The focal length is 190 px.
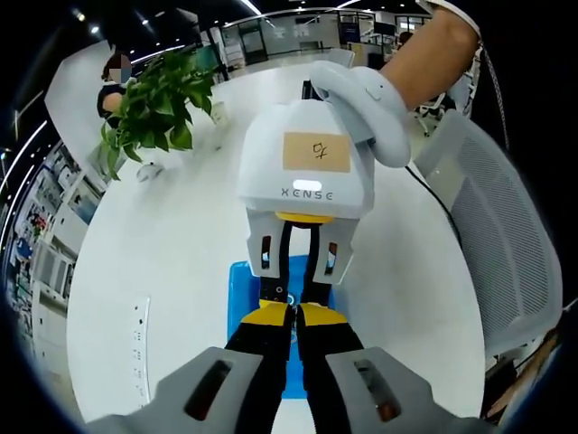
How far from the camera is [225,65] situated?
3.907ft

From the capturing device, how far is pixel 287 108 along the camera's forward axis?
0.076 meters

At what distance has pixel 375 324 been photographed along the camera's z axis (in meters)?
0.204

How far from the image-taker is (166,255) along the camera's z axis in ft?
1.037

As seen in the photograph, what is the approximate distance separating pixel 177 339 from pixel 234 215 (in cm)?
24.8

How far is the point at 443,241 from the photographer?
243 mm

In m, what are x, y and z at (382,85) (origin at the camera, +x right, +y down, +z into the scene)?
(0.039, -0.058, 0.063)

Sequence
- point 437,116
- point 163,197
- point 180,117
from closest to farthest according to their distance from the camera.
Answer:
point 180,117 < point 163,197 < point 437,116

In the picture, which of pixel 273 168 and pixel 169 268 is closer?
pixel 273 168

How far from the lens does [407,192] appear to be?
0.312 meters

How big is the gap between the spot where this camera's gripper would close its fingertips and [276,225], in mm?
61

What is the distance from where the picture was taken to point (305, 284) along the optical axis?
148mm

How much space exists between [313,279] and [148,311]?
13.00 inches

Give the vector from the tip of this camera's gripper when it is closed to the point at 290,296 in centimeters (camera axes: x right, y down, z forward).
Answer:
(-0.7, 4.7, 12.7)

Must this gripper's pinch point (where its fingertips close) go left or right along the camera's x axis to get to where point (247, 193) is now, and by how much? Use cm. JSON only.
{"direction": "left", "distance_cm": 2.2}

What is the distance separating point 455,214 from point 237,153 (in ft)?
1.766

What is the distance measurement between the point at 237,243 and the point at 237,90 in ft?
3.263

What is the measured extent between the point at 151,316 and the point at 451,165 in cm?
65.5

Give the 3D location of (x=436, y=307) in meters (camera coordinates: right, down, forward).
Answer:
(0.204, 0.128, 0.192)

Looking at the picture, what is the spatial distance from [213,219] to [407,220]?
1.160 feet

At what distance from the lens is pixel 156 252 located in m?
0.324

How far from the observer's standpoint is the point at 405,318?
197 millimetres

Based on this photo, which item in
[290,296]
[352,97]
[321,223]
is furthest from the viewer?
[290,296]

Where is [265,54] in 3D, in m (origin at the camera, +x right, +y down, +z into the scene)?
(-0.779, -4.673, 3.943)

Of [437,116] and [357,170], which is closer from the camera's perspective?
[357,170]

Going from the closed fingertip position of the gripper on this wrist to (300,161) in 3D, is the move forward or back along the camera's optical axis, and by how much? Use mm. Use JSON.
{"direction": "back", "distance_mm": 46}

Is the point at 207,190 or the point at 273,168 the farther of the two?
the point at 207,190
